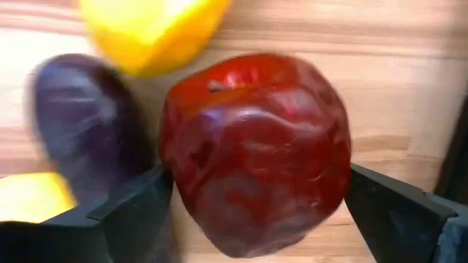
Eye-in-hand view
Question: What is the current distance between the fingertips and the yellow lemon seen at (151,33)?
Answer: 7.2 cm

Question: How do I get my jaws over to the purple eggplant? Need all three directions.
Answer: Left 7.0 cm, up 2.0 cm, back 0.6 cm

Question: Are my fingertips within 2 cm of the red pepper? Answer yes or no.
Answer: No

